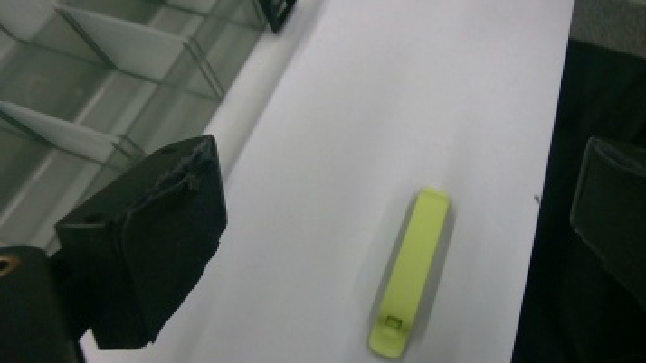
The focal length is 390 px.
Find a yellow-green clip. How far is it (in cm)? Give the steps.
Pixel: (408, 273)
Edge pixels: (383, 354), (438, 190)
Span in the image = sqrt((438 - 383)^2 + (354 - 190)^2) = 173 px
Physical span ≈ 6.7 cm
Depth = focal length * physical span / span in the image = 390 * 6.7 / 173 = 15.1 cm
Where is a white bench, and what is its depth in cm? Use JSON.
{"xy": [415, 69], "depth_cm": 20.2}
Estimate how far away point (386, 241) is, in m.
0.163
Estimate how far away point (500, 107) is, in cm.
19.1
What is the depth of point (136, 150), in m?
0.143
